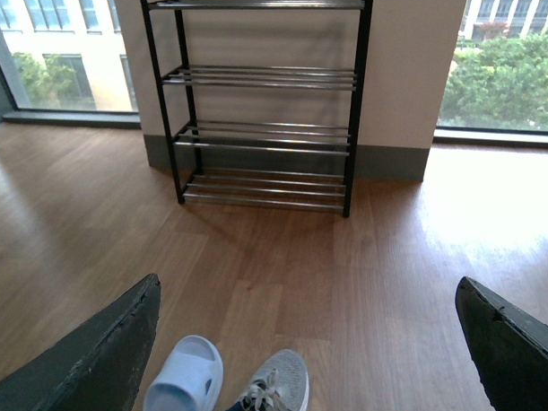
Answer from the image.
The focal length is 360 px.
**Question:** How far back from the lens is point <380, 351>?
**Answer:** 65.2cm.

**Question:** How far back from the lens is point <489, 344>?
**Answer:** 8.4cm.

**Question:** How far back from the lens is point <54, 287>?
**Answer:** 78.9cm.

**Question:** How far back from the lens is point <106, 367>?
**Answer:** 7.3cm.

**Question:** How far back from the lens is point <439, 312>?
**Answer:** 72.1cm.

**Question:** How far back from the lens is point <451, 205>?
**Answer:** 108.3cm.

